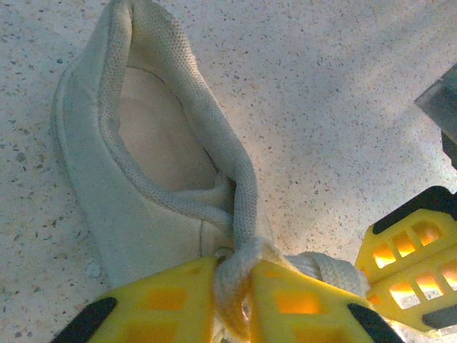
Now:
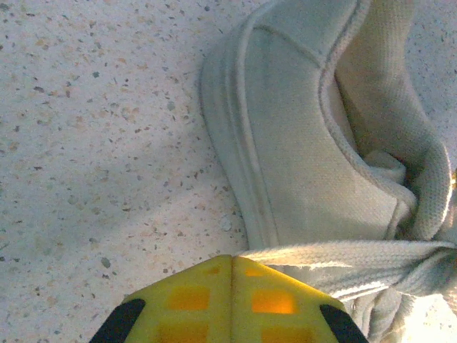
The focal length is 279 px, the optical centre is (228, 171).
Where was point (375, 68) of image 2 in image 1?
[183, 96]
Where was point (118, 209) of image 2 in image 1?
out of view
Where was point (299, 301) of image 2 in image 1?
on the gripper
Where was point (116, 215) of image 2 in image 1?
out of view
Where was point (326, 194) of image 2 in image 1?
[131, 225]
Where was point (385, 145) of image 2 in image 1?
[217, 166]
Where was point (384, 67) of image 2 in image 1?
[188, 94]
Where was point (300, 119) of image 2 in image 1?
[93, 154]
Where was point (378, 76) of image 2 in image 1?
[188, 103]
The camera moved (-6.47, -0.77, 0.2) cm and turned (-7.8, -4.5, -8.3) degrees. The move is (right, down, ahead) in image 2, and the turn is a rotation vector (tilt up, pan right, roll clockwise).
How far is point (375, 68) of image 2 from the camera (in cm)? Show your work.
Same point in image 1: (183, 96)
Lens distortion: small
Without the rotation = (183, 96) rotated by (7.8, 4.5, 8.3) degrees = (218, 50)
Parallax in x = 218 − 375 = -157 px
Pixels from centre = 218 − 228 = -10 px
Depth = (focal length × move right − pixels from centre × move ahead) ÷ parallax = (279 × (-6.47) − (-10) × 0.2) ÷ (-157) = (-1805.13 − (-2)) ÷ (-157) = -1803.13 ÷ (-157) = 11.5 cm
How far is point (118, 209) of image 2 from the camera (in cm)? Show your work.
Same point in image 1: out of view, so can't triangulate
Depth ≈ 13.7 cm
